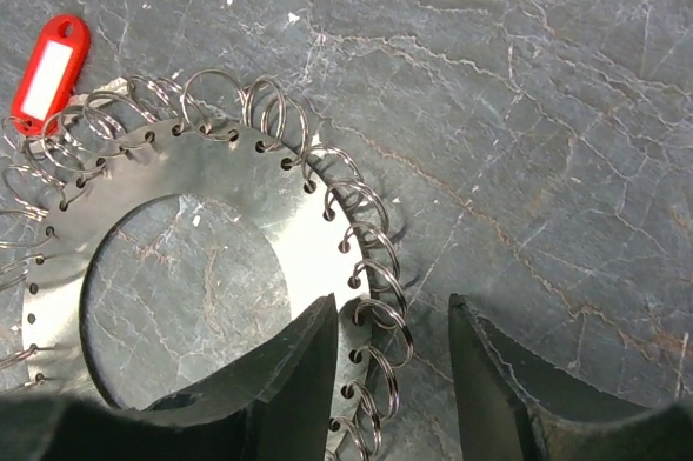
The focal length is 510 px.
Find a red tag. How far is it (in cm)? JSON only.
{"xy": [58, 52], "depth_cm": 19.0}
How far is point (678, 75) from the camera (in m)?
0.141
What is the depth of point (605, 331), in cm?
14.4
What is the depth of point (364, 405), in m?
0.160
